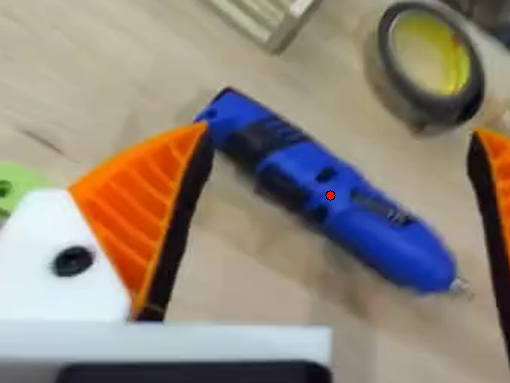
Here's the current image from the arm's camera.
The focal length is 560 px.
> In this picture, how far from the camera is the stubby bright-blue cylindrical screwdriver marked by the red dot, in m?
0.35 m
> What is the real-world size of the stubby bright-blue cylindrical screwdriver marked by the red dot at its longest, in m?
0.21 m
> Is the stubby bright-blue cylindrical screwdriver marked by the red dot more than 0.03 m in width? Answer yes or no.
yes
